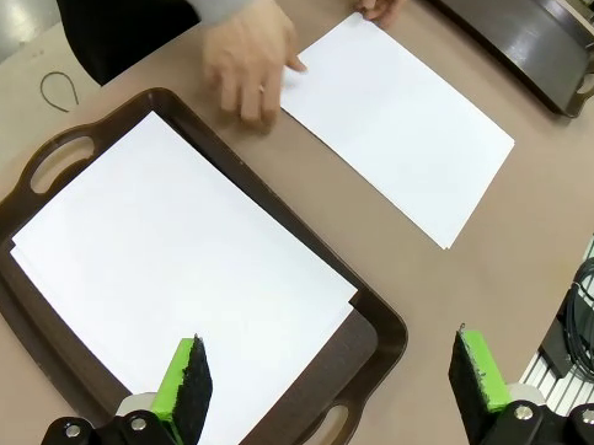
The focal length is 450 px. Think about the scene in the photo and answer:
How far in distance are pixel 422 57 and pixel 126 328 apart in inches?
20.46

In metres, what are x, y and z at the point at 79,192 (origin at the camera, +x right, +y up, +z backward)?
(-0.230, 0.030, -0.430)

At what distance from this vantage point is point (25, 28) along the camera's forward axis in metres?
1.495

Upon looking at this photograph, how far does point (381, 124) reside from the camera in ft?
1.755

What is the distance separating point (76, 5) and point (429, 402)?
0.740 m

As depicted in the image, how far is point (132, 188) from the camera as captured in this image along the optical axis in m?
0.443

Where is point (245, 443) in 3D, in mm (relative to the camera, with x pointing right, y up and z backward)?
(-50, -209, -385)

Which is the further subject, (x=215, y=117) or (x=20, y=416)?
(x=215, y=117)

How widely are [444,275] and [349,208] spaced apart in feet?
0.440

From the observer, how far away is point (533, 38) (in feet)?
2.162

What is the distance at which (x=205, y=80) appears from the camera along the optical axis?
50.7cm

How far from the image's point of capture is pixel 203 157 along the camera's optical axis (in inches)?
18.39

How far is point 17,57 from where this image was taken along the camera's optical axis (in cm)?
142.7

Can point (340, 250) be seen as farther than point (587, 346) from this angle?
No

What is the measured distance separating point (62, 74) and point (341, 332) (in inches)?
59.68

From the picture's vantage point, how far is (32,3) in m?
1.544

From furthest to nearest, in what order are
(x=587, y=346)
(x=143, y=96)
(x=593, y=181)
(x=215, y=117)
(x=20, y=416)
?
1. (x=587, y=346)
2. (x=593, y=181)
3. (x=215, y=117)
4. (x=143, y=96)
5. (x=20, y=416)

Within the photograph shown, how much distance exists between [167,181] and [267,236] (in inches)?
4.73

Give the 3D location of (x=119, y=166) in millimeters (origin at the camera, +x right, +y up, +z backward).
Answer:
(-190, 58, -448)

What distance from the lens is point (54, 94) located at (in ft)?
4.628

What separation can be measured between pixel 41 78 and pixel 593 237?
178.6 centimetres

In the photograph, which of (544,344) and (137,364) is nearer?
(137,364)

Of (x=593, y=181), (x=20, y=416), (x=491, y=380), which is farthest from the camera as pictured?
(x=593, y=181)
